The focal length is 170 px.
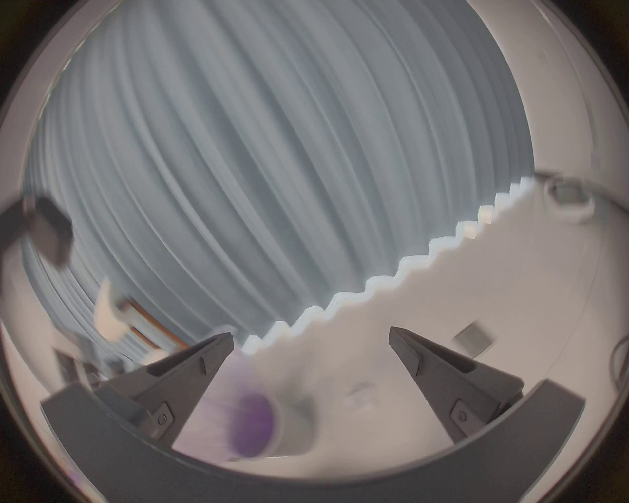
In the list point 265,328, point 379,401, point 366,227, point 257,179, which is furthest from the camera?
point 265,328

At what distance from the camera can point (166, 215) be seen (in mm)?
586

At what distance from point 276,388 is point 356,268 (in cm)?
67.7

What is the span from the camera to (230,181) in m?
0.557

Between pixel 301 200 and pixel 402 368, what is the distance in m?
0.715

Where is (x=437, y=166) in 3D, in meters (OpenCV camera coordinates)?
(0.540, -0.372, 0.588)

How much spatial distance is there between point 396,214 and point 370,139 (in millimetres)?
337

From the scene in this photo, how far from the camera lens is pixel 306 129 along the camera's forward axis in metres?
0.515

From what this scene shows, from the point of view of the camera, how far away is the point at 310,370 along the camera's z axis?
2.136 feet

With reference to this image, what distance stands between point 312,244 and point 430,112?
76.8cm

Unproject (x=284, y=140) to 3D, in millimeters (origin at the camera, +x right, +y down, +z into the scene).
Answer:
(-99, -382, 516)

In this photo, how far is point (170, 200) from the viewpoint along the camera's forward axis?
58.0 centimetres

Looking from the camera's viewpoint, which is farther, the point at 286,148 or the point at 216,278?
the point at 216,278

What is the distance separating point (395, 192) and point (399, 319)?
0.534 m

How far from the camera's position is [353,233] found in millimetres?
721

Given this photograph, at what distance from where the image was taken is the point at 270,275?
0.793 meters

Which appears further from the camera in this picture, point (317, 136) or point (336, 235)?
point (336, 235)

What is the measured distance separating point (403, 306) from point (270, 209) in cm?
69.7

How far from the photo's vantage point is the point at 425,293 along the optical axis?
25.70 inches

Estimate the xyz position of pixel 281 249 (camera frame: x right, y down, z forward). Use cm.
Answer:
(-12.9, -1.2, 67.9)

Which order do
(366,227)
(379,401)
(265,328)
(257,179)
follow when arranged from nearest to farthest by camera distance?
(379,401), (257,179), (366,227), (265,328)

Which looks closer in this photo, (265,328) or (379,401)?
(379,401)

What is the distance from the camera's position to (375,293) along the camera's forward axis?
81.4 cm
